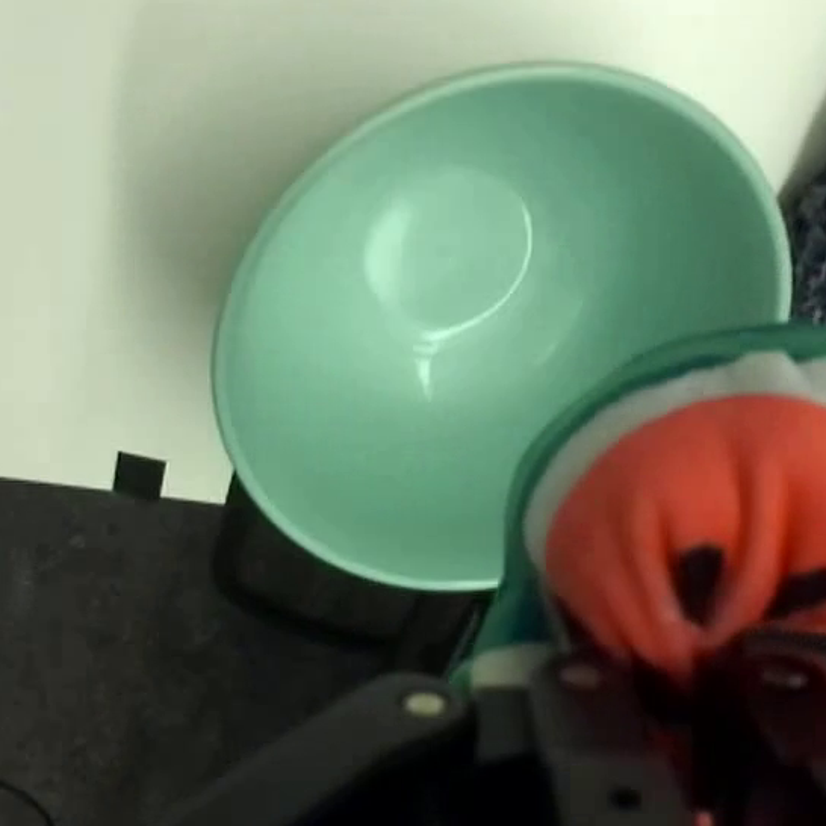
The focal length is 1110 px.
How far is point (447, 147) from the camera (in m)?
0.349
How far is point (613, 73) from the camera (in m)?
0.273
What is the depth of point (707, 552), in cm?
14.0
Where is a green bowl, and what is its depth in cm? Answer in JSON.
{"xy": [531, 227], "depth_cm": 37.4}
